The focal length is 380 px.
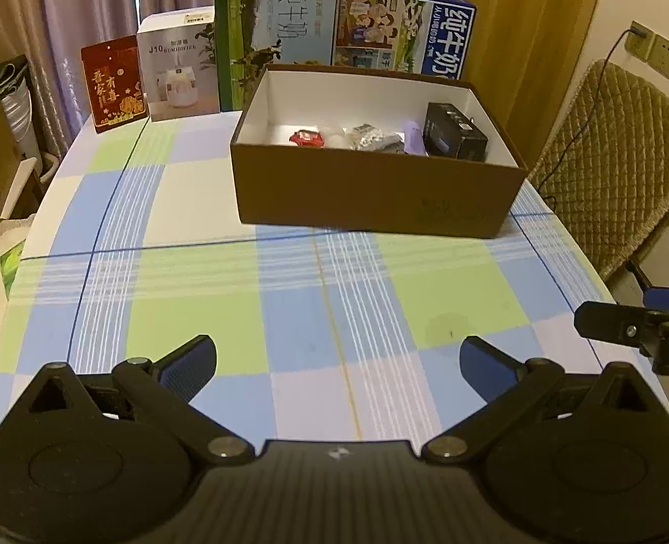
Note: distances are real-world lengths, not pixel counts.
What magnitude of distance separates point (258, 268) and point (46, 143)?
1629mm

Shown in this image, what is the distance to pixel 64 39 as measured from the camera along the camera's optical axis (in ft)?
3.242

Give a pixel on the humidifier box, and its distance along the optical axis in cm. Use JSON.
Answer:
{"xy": [178, 64], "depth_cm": 52.0}

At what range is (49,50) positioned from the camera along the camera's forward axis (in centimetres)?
97.5

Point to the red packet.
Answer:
[306,137]

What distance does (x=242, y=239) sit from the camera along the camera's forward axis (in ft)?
1.446

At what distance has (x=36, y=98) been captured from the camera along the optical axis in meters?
1.090

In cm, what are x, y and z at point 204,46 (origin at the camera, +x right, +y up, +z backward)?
(-21.5, 36.5, -50.7)

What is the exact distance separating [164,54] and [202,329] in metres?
0.460

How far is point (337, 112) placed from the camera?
0.578m

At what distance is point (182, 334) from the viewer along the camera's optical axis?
1.164ft

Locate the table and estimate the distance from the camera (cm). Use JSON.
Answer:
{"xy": [197, 291], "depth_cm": 38.9}

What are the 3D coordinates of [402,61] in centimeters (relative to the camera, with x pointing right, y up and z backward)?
(13.2, 40.7, -64.0)

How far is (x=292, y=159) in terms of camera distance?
0.377m

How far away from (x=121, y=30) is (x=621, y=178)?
173.5 centimetres

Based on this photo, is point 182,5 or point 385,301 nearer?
point 385,301

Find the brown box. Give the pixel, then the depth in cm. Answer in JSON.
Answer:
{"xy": [378, 200], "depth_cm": 42.1}

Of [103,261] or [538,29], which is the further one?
[538,29]

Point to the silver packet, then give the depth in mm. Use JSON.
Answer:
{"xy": [368, 136], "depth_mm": 525}

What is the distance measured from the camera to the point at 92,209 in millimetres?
447

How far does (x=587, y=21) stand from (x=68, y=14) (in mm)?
1790

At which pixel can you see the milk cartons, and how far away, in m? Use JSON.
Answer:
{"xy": [278, 29], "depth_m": 0.517}

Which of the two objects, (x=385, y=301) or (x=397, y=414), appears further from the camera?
(x=385, y=301)
